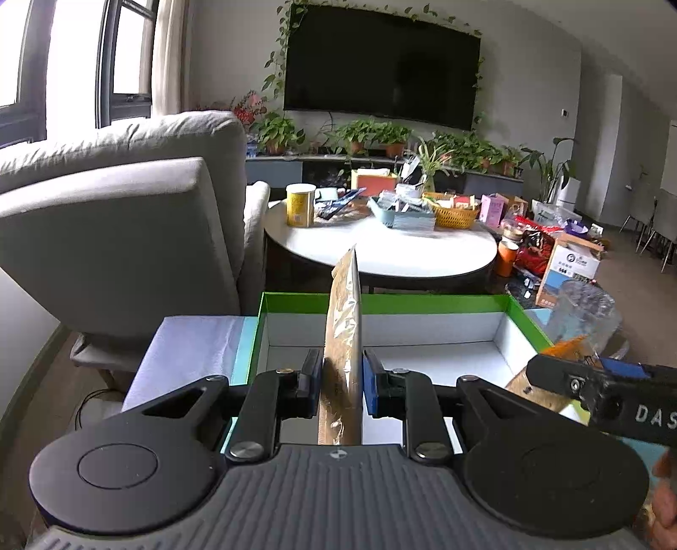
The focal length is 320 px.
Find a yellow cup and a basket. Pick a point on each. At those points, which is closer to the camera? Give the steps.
Yellow cup: at (299, 193), depth ~ 85.9 cm
Basket: at (457, 218), depth ~ 97.1 cm
Compare the depths: 85.9 < 97.1
Answer: yellow cup
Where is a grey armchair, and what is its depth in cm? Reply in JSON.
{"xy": [125, 228], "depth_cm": 38.7}
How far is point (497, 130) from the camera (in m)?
2.393
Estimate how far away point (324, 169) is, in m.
2.202
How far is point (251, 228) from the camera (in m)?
0.749
